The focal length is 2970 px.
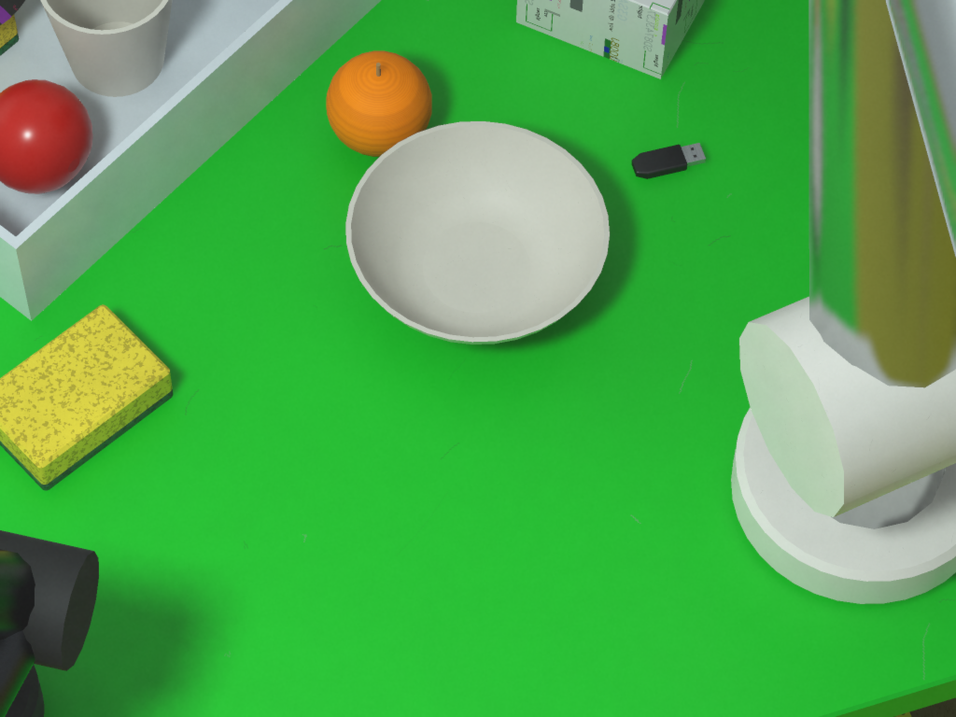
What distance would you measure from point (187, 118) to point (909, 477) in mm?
471

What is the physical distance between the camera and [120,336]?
1652 mm

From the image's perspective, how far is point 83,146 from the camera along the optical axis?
1701 mm

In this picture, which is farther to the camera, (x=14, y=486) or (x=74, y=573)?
(x=14, y=486)

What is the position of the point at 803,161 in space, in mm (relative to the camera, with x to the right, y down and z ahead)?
(192, -117, 1755)

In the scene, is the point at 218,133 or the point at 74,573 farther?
the point at 218,133

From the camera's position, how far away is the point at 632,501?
1.636 meters

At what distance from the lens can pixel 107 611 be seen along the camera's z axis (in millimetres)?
1596

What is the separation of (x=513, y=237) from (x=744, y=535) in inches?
8.98

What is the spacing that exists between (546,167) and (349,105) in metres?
0.119

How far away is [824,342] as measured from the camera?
1.482m

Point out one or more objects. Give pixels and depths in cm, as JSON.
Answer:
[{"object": "USB stick", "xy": [667, 161], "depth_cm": 174.5}, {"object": "bowl", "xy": [477, 231], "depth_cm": 172.1}]

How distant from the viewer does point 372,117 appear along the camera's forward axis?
1.707 meters

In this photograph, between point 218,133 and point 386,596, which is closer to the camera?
point 386,596

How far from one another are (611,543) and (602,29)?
331 millimetres

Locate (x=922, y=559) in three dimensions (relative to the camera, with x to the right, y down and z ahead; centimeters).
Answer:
(23.7, 10.7, 158.1)

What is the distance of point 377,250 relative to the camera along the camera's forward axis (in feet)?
5.561

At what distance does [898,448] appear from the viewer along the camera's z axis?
1485 mm
